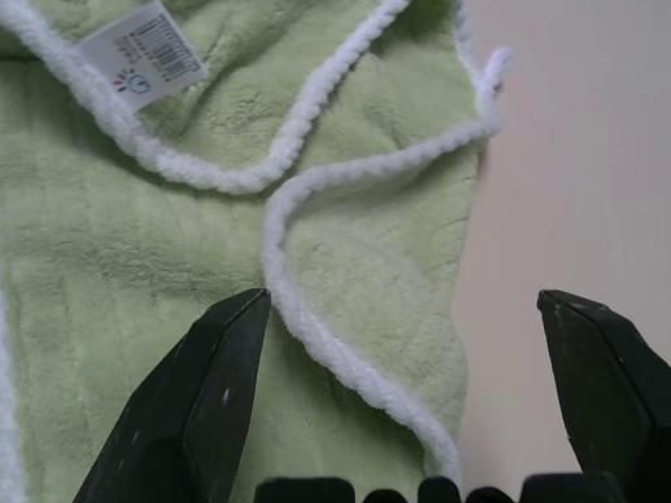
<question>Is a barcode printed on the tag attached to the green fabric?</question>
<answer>Yes, a barcode is printed on the tag.</answer>
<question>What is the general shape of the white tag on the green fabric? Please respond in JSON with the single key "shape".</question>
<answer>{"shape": "rectangular"}</answer>
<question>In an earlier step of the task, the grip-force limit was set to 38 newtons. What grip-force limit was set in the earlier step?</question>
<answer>38 newtons</answer>
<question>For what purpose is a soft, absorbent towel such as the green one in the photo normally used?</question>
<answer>Drying or wiping things</answer>
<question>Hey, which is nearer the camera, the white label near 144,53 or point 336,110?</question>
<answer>The white label near 144,53.</answer>
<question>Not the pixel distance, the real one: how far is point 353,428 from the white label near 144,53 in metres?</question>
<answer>0.12 m.</answer>
